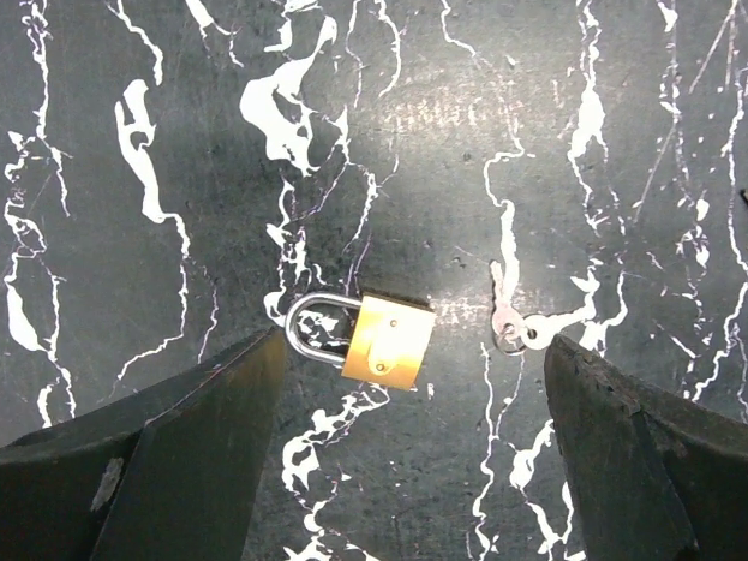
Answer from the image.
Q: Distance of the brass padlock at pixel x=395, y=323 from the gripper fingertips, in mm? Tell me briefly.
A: About 64 mm from the brass padlock at pixel x=395, y=323.
